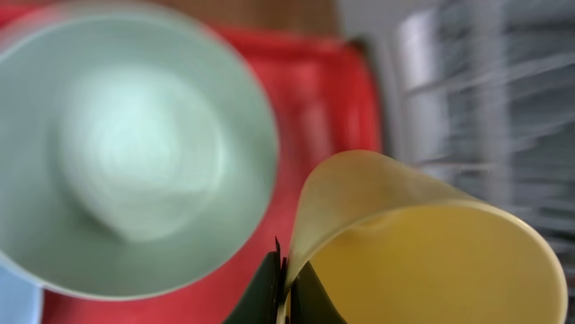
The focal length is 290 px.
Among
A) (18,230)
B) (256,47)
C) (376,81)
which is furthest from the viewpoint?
(376,81)

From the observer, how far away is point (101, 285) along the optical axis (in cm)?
11.8

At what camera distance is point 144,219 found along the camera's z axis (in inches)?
6.49

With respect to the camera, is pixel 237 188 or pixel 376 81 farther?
pixel 376 81

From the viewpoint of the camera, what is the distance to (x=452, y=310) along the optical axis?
0.107m

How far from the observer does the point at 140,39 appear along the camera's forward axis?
0.432 ft

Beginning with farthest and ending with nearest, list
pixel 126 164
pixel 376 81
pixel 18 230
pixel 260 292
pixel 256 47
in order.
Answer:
pixel 376 81, pixel 256 47, pixel 126 164, pixel 18 230, pixel 260 292

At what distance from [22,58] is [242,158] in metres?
0.104

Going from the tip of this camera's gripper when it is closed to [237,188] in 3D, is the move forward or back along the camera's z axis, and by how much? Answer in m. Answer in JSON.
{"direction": "forward", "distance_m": 0.075}

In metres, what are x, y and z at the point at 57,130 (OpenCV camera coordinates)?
(-0.112, -0.016, 0.141)

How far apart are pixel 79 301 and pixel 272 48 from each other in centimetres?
18.5

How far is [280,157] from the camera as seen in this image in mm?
211

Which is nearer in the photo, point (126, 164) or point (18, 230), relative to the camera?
point (18, 230)

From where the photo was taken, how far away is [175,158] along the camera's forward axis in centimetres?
17.3

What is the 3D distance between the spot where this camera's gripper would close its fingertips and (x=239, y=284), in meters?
0.119

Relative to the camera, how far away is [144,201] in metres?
0.164

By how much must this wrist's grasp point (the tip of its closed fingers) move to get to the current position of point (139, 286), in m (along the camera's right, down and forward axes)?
(-0.063, 0.020, 0.030)

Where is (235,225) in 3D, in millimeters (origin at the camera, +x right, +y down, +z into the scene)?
(-28, 33, 155)

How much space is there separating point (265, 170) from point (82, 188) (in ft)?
0.311

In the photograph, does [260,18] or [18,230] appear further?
[260,18]

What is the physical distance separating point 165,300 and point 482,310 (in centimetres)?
16.2

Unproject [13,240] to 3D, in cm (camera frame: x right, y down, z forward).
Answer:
(-10.0, 2.8, 10.6)

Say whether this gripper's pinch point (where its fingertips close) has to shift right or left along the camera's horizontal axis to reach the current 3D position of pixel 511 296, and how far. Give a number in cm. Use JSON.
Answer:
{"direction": "right", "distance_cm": 7.1}

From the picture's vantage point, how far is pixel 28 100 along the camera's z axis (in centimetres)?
12.1

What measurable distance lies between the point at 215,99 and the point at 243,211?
0.226ft

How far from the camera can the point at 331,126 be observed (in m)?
0.234

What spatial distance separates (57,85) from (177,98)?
5.6 cm
